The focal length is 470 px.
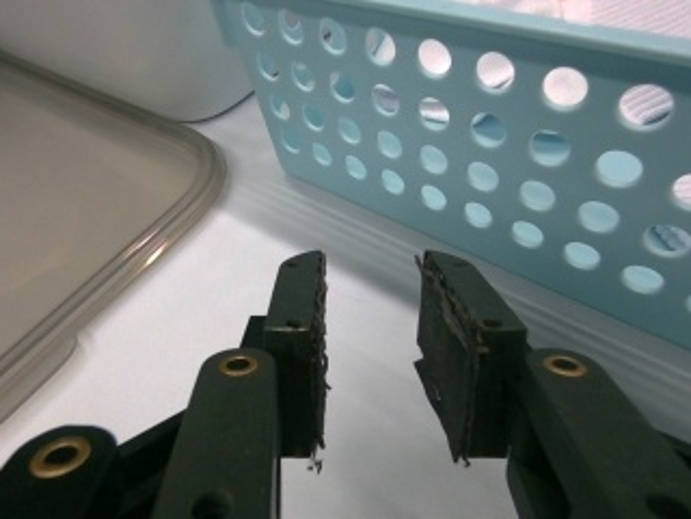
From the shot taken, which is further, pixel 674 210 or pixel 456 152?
pixel 456 152

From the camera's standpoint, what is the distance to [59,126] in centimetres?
24.0

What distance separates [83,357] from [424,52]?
0.139 metres

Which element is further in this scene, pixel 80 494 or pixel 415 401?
pixel 415 401

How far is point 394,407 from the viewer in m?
0.130

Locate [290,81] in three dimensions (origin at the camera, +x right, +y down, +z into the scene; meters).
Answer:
(-0.017, -0.056, 0.147)

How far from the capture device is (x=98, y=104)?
0.808ft

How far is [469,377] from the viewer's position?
0.077 metres

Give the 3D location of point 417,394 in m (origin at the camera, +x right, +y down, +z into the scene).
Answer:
(0.020, 0.038, 0.132)

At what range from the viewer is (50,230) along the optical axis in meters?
0.191

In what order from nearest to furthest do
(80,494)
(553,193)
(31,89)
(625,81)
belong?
(80,494) → (625,81) → (553,193) → (31,89)

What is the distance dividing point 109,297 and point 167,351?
0.036 m

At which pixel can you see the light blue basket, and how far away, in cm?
[566,139], 10.5 cm

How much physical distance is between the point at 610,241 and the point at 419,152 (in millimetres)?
54

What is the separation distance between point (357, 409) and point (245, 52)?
11.6 cm

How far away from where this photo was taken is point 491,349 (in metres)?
0.074

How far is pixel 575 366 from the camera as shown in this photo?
2.77 inches

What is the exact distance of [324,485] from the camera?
11.9cm
